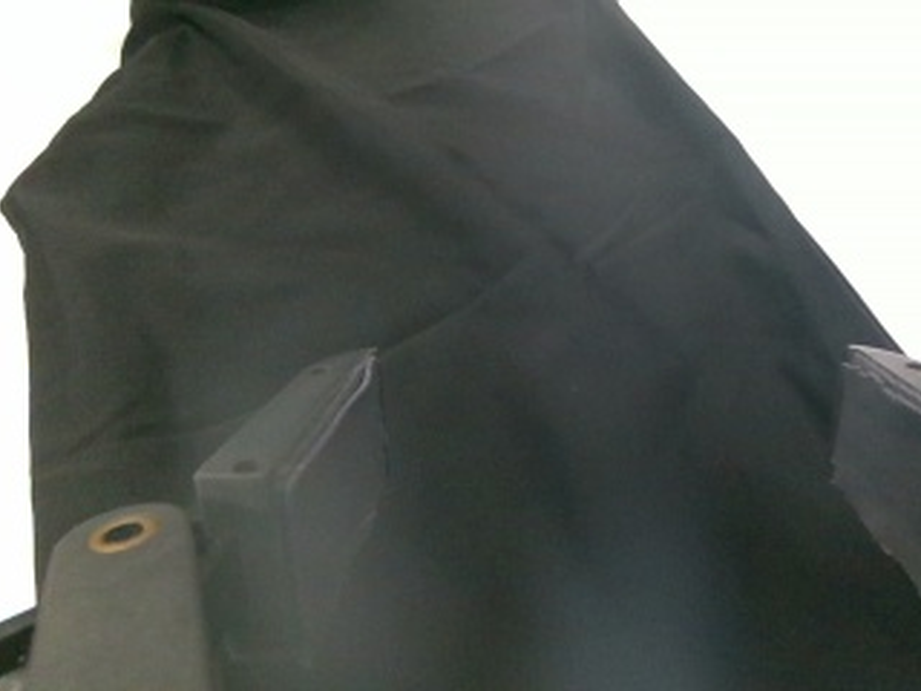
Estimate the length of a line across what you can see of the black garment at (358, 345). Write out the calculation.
Real span ~ 21.3 cm
Edge pixels: (33, 345), (841, 345)
Span in pixels = 841 - 33 = 808 px
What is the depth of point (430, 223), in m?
0.184
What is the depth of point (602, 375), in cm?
15.2
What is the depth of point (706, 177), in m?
0.178
